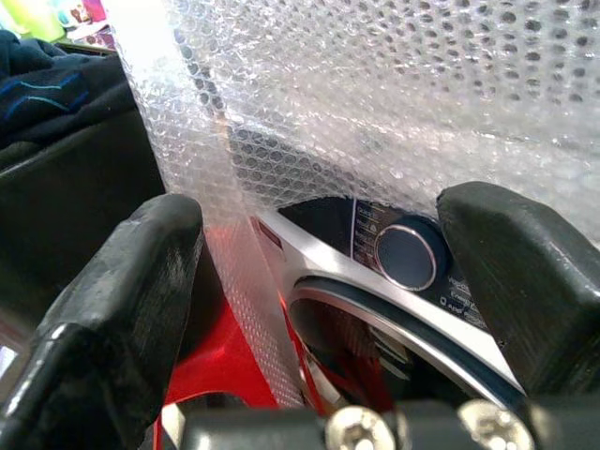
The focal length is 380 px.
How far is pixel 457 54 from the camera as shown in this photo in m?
0.146

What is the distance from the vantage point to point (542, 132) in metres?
0.142

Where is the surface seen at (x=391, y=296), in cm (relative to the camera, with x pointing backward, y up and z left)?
(-31.2, -6.3, -7.4)

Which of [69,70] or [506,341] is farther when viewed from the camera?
[69,70]

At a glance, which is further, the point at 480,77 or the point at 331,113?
the point at 331,113

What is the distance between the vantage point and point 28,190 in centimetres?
25.9

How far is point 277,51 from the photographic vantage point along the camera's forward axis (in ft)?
0.624

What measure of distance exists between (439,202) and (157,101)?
19.5cm

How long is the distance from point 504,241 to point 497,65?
9.6 cm

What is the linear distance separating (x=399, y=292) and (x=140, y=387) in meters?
0.260

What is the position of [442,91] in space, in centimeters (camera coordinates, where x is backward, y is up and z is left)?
(-15.2, 5.2, -5.7)

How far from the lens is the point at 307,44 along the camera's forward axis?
18.1 cm

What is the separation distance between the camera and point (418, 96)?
6.25 inches

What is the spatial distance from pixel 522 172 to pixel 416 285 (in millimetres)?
132

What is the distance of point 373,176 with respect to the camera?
21.6 cm

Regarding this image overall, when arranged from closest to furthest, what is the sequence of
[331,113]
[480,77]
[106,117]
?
1. [480,77]
2. [331,113]
3. [106,117]

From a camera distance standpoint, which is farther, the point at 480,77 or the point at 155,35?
the point at 155,35

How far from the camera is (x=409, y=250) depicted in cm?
24.4

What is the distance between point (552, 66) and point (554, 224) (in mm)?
89

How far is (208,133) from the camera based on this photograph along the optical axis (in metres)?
0.245

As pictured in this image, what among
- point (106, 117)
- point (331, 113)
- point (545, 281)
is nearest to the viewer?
point (545, 281)

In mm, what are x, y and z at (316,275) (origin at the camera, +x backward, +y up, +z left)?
(-360, -52, -15)

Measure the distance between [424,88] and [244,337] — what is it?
0.385 m
